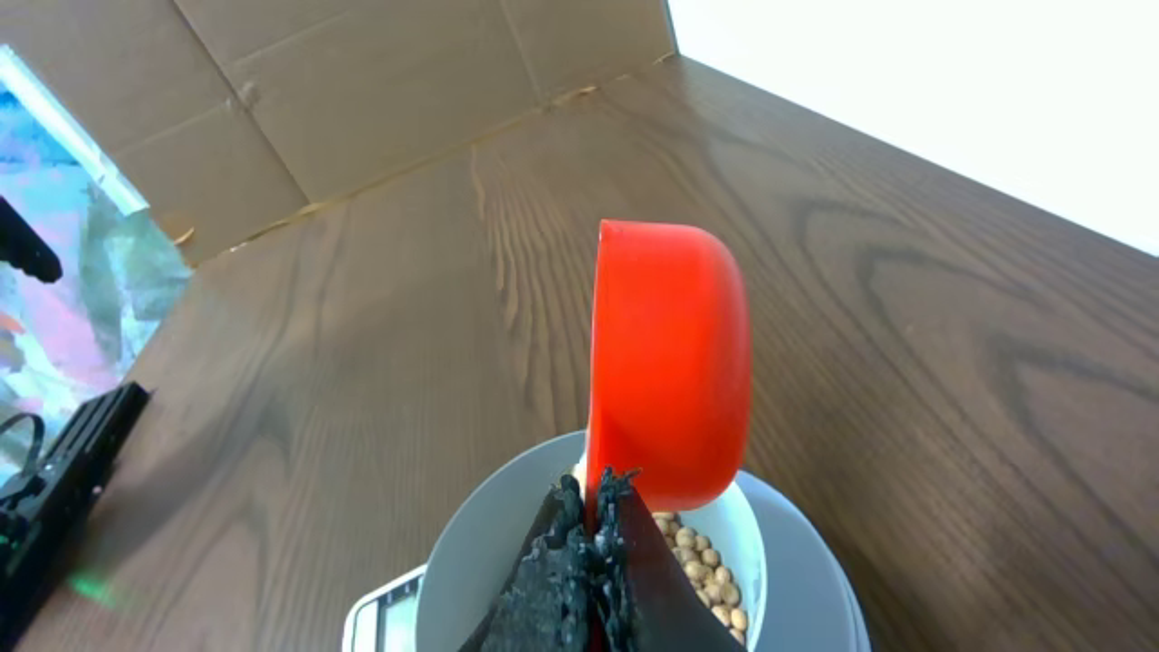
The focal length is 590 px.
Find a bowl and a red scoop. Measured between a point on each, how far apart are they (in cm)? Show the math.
Bowl: pixel (480, 540), depth ≈ 23.1 cm
Red scoop: pixel (670, 323), depth ≈ 10.7 cm
Gap across the image ≈ 10.1 cm
Depth gap = 23.1 - 10.7 = 12.4 cm
Total distance = sqrt(gap across the image^2 + depth gap^2) = sqrt(10.1^2 + 12.4^2) = 16.0 cm
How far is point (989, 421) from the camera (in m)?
0.27
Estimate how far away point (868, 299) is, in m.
0.36
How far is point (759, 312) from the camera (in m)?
0.38
